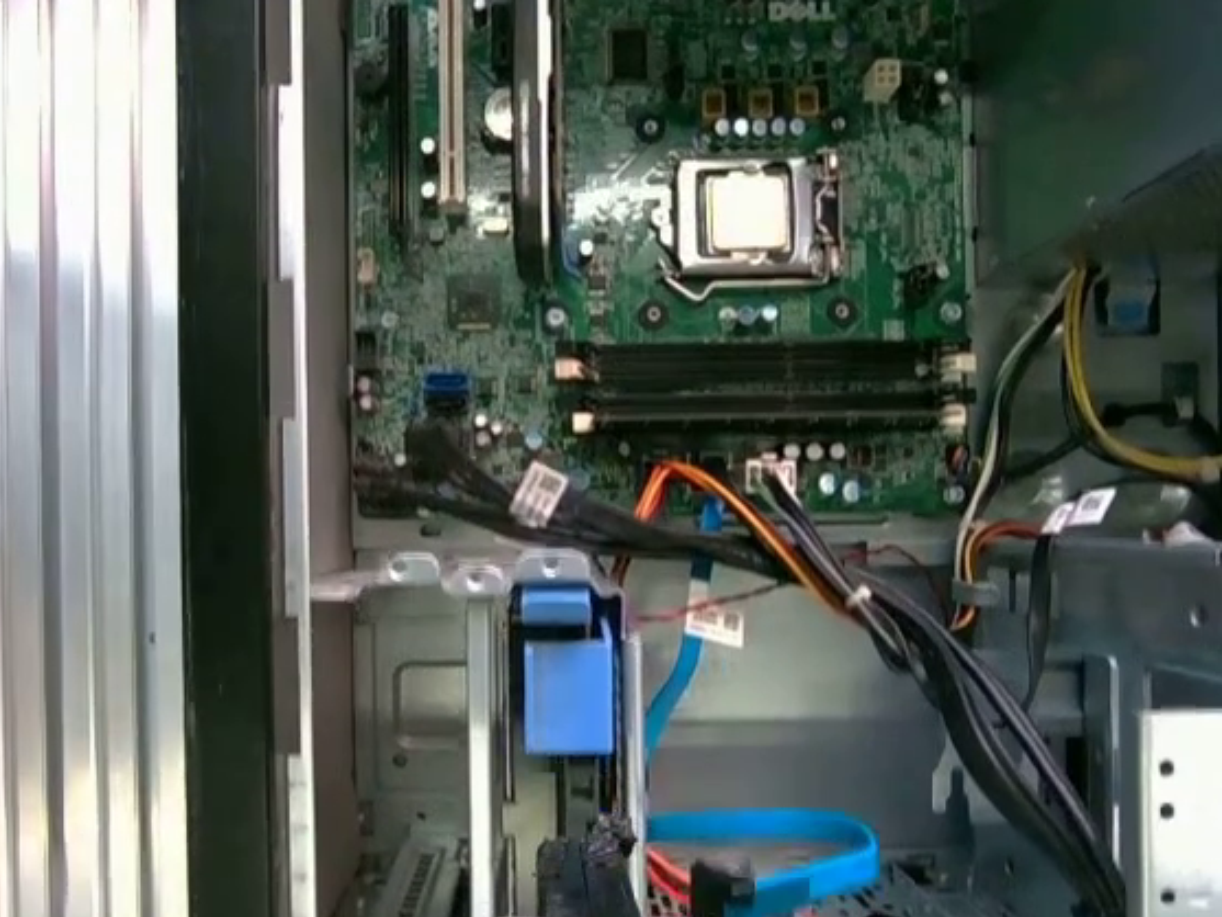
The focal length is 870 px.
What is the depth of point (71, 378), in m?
0.368
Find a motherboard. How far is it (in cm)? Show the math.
Location: (663, 229)
Edge pixels: (354, 257), (964, 257)
Span in the image = 964 − 354 = 610 px
Actual span ≈ 24.2 cm
Depth = focal length × actual span ÷ span in the image = 870 × 24.2 ÷ 610 = 34.5 cm
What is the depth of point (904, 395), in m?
0.336
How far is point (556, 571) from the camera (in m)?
0.206
